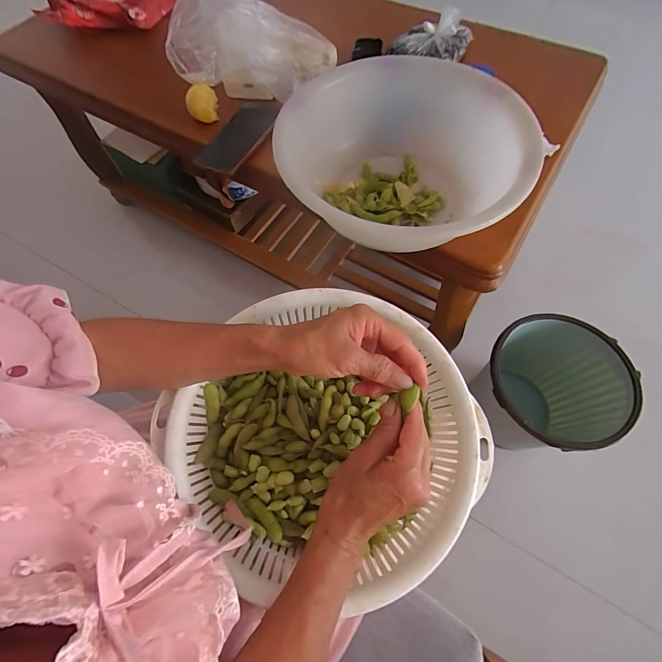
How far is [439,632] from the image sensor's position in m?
0.341

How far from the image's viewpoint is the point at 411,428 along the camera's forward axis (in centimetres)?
26.6

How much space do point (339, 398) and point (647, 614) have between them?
32.33 inches

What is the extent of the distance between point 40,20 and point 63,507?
1.008 meters

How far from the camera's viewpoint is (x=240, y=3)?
0.525 metres

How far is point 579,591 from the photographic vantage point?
65.3 centimetres

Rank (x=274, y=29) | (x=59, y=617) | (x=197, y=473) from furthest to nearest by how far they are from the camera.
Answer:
(x=274, y=29)
(x=197, y=473)
(x=59, y=617)

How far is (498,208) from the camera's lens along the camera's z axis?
36.9cm

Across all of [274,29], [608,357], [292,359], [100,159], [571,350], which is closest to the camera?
[292,359]

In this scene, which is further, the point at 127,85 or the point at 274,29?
the point at 127,85

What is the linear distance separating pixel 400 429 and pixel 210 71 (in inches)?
24.36

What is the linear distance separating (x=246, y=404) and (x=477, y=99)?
509mm

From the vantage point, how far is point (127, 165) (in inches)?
38.11

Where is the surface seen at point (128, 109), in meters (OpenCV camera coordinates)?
(-0.375, -0.410, 0.646)

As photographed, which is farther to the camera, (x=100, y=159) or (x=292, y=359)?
(x=100, y=159)

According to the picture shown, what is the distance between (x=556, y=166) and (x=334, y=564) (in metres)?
0.621

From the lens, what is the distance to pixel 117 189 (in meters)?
1.052

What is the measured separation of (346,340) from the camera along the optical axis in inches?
10.33

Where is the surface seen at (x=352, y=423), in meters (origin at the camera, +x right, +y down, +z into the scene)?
(0.021, 0.090, 0.340)

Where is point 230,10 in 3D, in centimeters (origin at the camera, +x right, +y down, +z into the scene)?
(-15.1, -48.4, 52.7)

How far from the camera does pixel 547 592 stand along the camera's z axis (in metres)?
0.659

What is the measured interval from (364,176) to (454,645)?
1.890 feet

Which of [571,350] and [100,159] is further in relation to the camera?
[100,159]
